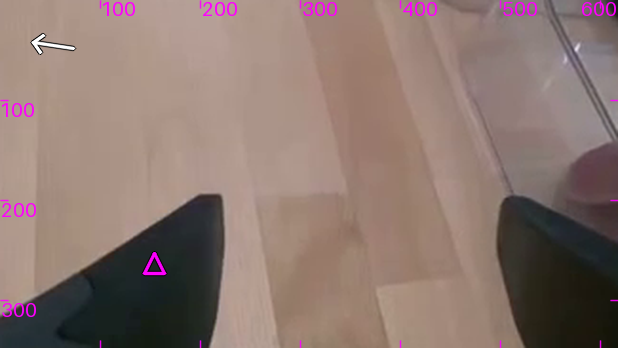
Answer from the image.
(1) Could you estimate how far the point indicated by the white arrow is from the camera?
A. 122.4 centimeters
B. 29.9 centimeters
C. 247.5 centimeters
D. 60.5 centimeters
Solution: B.
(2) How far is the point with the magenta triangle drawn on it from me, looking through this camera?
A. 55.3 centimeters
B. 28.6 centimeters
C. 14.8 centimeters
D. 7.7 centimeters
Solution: D.
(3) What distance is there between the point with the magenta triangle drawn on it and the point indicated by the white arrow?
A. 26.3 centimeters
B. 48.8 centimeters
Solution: A.
